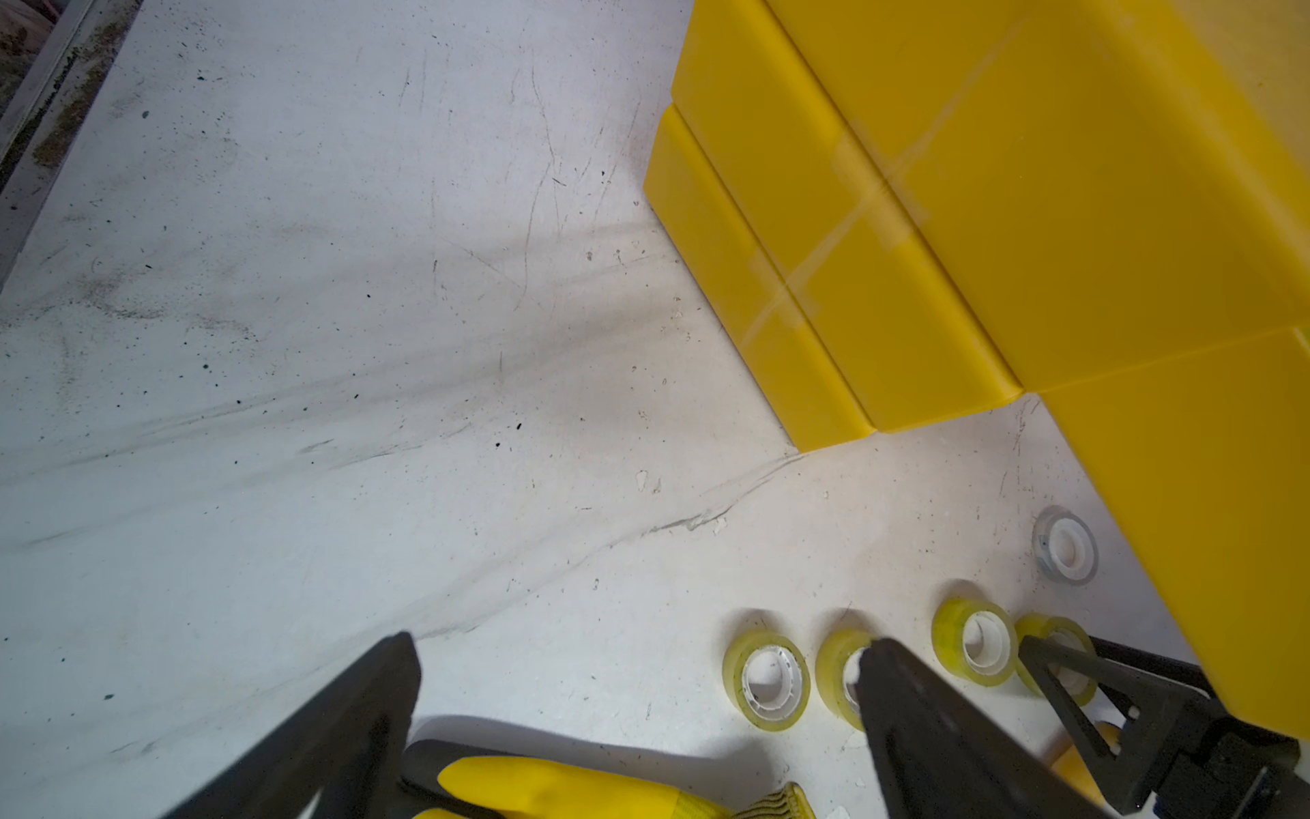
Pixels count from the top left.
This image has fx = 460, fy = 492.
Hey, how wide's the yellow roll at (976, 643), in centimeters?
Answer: 5.0
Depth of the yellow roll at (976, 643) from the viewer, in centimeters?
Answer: 30.0
